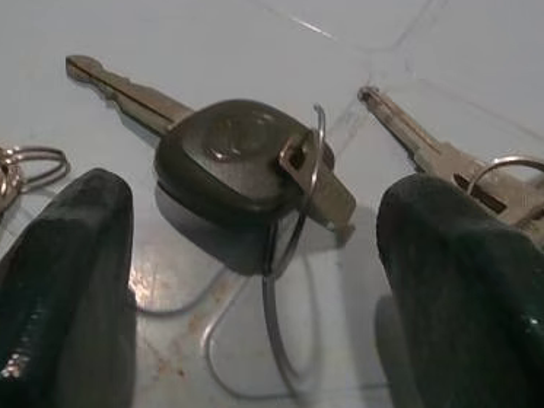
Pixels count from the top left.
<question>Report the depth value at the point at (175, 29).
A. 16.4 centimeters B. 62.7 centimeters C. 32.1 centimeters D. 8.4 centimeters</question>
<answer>A. 16.4 centimeters</answer>
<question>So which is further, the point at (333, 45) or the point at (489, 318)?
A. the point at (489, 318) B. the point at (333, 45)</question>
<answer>B. the point at (333, 45)</answer>
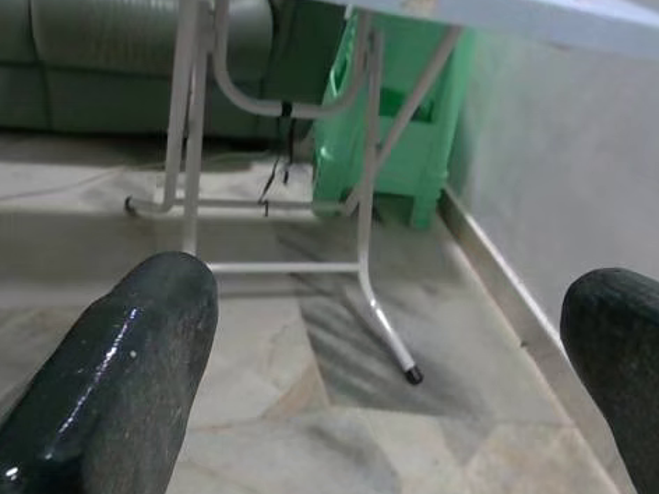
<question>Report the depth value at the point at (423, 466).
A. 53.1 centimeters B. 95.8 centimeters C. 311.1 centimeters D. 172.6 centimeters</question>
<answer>B. 95.8 centimeters</answer>
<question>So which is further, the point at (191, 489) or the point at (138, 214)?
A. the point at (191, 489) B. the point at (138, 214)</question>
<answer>B. the point at (138, 214)</answer>
